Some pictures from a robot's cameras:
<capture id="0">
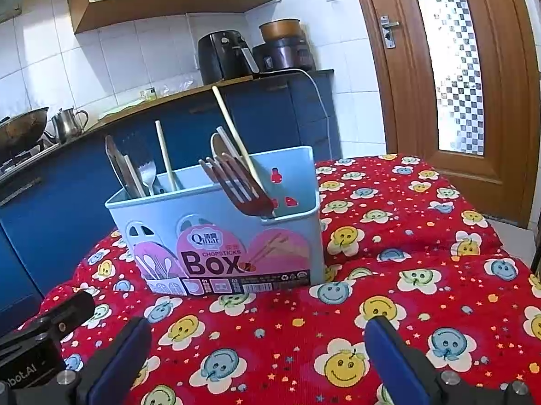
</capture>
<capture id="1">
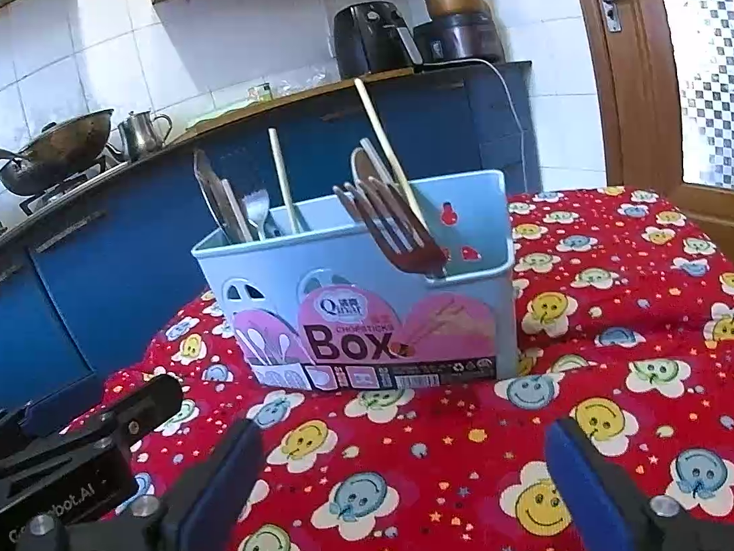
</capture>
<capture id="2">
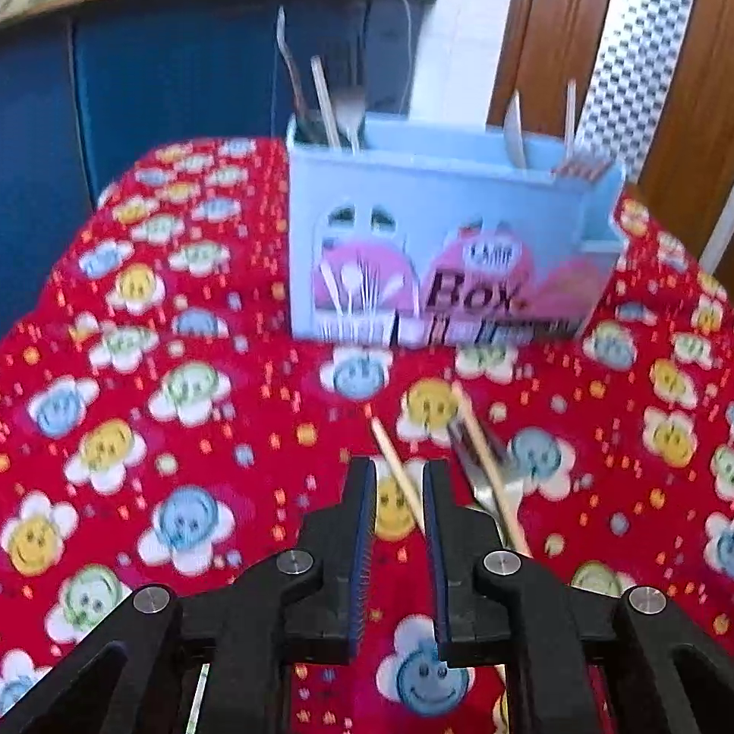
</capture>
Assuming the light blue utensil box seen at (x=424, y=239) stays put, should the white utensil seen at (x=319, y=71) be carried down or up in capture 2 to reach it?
down
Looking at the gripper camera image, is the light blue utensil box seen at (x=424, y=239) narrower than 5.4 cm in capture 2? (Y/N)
N
